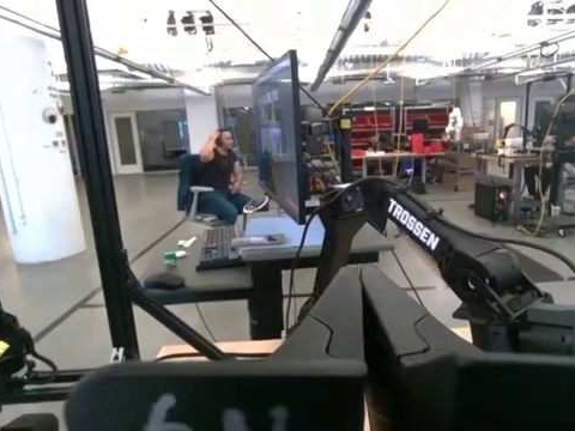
**Does the camera see the surface at (476, 42) from a shorter distance than the desk at (215, 280)?
a) No
b) Yes**
a

**Using depth, how far is the surface at (112, 103) from the desk at (215, 280)?
a) 3.42m
b) 4.91m**
b

**From the surface at (215, 65), how far is the surface at (217, 295)?
a) 4.39m
b) 6.87m**
a

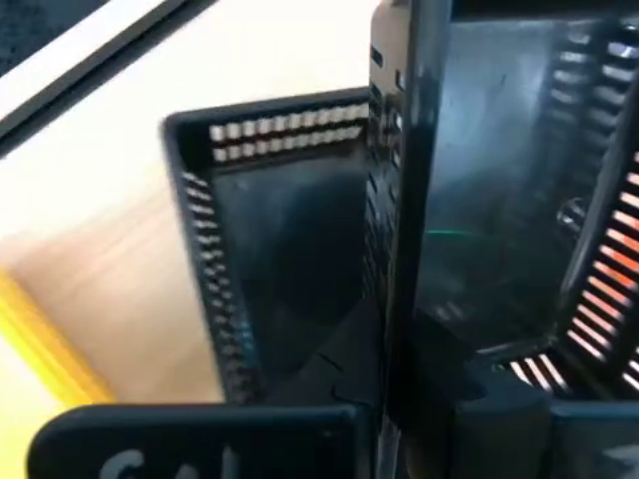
**Does the camera see the surface at (254, 95) from a shorter distance than the held black basket at (537, 200)?
a) No
b) Yes**
a

**Using depth, how far is the surface at (406, 249) from the held black basket at (537, 200)?
a) 0.19m
b) 0.11m**
b

**From the surface at (593, 155), how far is the surface at (192, 308)?
a) 0.13m
b) 0.29m
c) 0.19m**
c

